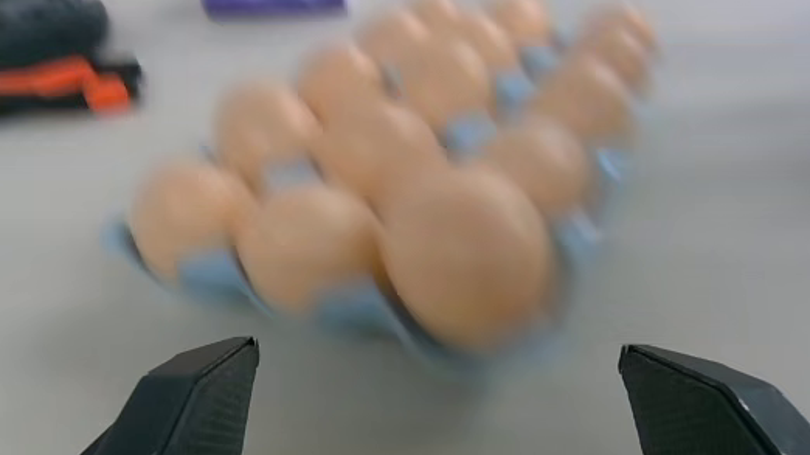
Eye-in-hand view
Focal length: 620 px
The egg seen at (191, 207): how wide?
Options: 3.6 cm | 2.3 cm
3.6 cm

